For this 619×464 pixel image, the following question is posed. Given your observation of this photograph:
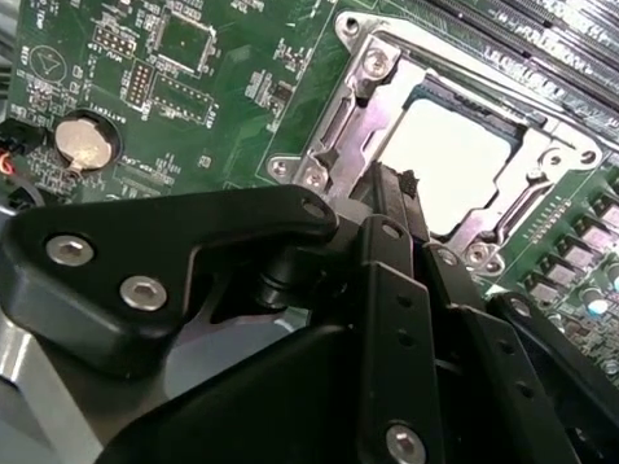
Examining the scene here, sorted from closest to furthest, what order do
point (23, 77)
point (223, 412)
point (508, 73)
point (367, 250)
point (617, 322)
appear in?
1. point (223, 412)
2. point (367, 250)
3. point (508, 73)
4. point (23, 77)
5. point (617, 322)

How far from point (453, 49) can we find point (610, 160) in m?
0.071

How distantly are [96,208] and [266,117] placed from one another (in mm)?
103

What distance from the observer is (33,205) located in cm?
20.3

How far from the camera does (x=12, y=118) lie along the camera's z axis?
19.0 centimetres

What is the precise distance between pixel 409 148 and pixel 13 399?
131mm

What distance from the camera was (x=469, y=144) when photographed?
167 millimetres

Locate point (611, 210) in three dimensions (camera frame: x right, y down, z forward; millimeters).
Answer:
(108, -8, 176)

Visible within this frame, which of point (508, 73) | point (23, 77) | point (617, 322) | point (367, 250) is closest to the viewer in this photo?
point (367, 250)

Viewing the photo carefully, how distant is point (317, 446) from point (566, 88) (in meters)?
0.143

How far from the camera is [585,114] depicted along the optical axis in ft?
0.539

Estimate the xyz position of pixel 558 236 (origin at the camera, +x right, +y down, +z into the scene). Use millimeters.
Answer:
(97, 2, 192)

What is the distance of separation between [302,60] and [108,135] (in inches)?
2.93

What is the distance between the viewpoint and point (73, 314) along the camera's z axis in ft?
0.228

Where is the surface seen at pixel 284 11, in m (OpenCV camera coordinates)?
(-0.008, -0.068, 0.158)

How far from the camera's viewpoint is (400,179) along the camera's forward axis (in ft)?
0.507

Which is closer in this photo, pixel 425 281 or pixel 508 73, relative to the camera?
pixel 425 281

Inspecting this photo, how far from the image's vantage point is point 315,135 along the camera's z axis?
17.6 cm

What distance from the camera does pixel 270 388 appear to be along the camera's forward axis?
0.072 meters

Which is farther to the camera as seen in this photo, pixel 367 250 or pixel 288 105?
pixel 288 105

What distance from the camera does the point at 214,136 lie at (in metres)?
0.186

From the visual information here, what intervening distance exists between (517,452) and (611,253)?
0.513ft

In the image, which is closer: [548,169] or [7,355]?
[7,355]
